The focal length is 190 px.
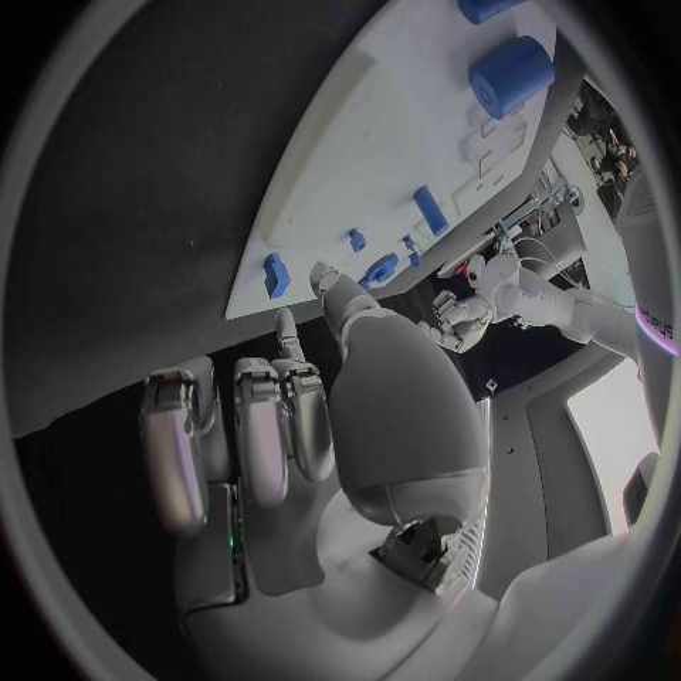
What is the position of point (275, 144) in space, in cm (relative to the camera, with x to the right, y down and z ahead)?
(-3.3, -8.6, 8.0)

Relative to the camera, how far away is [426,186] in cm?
14.5

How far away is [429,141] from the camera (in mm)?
100

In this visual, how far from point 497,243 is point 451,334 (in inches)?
61.86

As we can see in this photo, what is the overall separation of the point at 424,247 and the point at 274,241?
34.7 cm

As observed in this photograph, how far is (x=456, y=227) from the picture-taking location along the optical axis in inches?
14.11

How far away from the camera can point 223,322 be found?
0.21 m

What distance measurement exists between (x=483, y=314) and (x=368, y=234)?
30.7cm

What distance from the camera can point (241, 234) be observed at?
123 mm

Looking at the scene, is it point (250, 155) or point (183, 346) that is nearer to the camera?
point (250, 155)

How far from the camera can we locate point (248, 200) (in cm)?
10.3

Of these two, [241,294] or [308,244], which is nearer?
[308,244]

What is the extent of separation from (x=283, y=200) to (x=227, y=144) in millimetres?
40

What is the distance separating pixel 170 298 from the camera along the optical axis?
0.12m

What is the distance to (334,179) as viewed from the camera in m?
0.10

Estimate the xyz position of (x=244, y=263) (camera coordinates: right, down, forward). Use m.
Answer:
(-0.074, -0.051, 0.142)

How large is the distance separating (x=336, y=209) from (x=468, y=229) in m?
0.50

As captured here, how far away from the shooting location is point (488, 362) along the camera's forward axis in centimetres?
239.1

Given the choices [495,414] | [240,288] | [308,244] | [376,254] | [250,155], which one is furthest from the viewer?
[495,414]

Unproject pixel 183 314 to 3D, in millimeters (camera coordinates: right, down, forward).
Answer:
(-146, -20, 149)

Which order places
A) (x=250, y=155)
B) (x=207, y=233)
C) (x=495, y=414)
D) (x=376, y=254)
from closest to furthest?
(x=250, y=155)
(x=207, y=233)
(x=376, y=254)
(x=495, y=414)

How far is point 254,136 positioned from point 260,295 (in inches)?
5.58

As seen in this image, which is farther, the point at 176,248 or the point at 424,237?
the point at 424,237
